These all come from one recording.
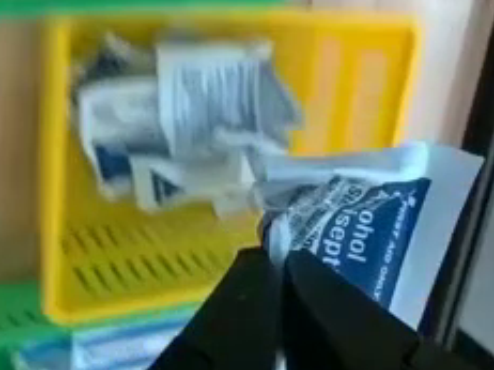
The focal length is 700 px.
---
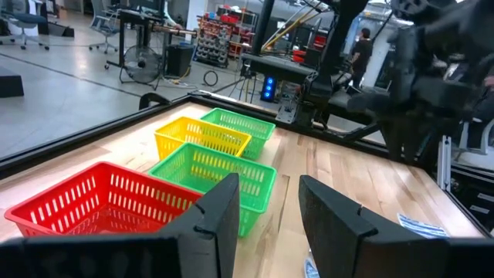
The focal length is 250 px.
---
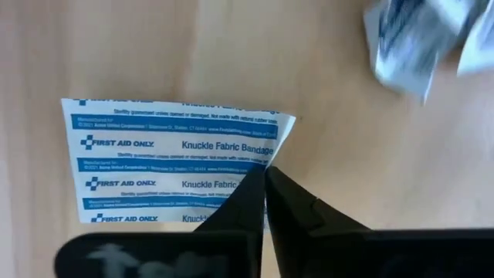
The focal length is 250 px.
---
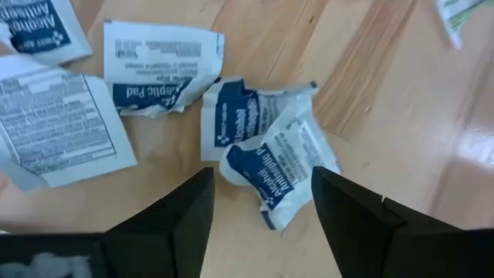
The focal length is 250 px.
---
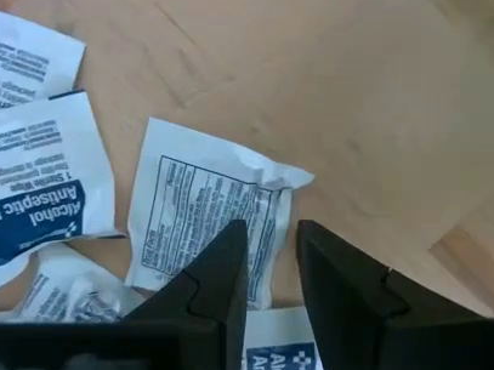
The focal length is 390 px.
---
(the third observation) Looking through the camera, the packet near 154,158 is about 0.096 m away.
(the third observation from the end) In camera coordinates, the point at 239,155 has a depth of 0.098 m.
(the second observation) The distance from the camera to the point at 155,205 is 0.358 m.
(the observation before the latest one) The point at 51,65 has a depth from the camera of 0.093 m.
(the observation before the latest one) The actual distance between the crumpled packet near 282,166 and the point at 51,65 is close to 0.099 m.
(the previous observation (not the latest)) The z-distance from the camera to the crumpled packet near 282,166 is 0.112 m.
